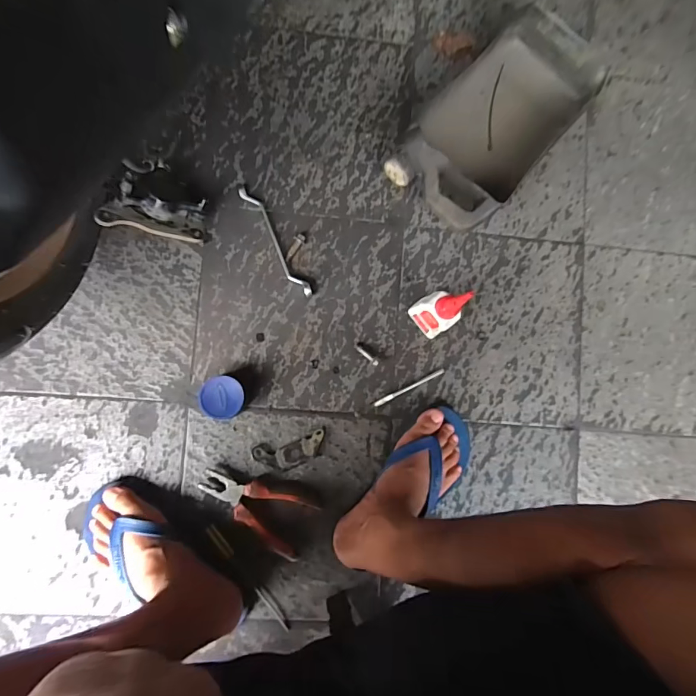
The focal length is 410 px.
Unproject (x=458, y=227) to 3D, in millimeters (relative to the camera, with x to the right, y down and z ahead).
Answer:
(155, -168, 569)

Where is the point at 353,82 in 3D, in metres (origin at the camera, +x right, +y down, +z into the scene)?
(0.009, -0.428, 0.656)

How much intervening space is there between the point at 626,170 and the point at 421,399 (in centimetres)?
53.3

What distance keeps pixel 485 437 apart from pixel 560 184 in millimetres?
436

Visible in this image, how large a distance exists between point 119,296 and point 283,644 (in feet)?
1.79

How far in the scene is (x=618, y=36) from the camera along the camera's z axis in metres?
0.71

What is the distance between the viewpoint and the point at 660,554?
25.7cm

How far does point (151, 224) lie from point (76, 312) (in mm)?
186

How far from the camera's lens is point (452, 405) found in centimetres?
63.1

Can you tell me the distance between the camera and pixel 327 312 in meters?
0.63

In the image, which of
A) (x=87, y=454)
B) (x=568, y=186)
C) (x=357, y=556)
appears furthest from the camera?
(x=568, y=186)

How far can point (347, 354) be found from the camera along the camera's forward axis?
624 mm

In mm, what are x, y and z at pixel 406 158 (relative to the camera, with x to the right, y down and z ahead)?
(82, -265, 568)

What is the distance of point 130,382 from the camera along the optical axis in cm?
60.4

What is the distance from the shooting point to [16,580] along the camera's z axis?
22.75 inches

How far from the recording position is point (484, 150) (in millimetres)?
657

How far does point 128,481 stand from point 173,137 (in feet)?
1.68

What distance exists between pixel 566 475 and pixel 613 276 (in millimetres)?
333

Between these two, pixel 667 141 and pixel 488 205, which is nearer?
pixel 488 205

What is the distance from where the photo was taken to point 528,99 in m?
0.69

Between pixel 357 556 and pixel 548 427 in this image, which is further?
pixel 548 427

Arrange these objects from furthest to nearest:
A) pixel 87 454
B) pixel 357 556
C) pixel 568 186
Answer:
1. pixel 568 186
2. pixel 87 454
3. pixel 357 556

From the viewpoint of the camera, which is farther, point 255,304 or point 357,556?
point 255,304
